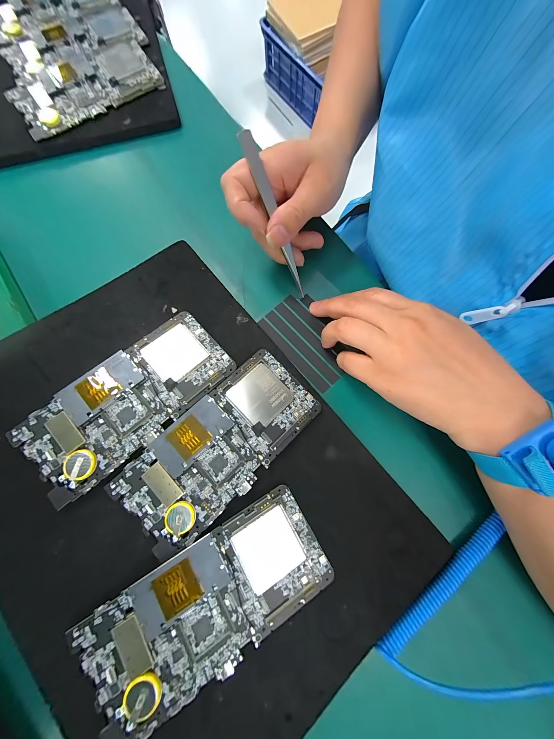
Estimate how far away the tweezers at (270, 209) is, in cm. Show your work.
Opposite edges: (244, 129), (301, 296)
Actual span across the view ≈ 14.6 cm
Span in pixels = √((301 - 244)² + (296 - 129)²) = 176 px
Focal length ≈ 240 px
Distance from the camera = focal length × actual span / span in pixels = 240 × 14.6 / 176 = 19.9 cm
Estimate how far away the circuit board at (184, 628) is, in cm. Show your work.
Opposite edges: (95, 705), (321, 547)
Actual span across the view ≈ 17.9 cm
Span in pixels = √((321 - 95)² + (705 - 547)²) = 276 px
Distance from the camera = focal length × actual span / span in pixels = 240 × 17.9 / 276 = 15.6 cm
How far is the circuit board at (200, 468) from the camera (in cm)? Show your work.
Opposite edges: (140, 520), (297, 381)
Actual span across the view ≈ 16.2 cm
Span in pixels = √((297 - 140)² + (520 - 381)²) = 210 px
Distance from the camera = focal length × actual span / span in pixels = 240 × 16.2 / 210 = 18.5 cm
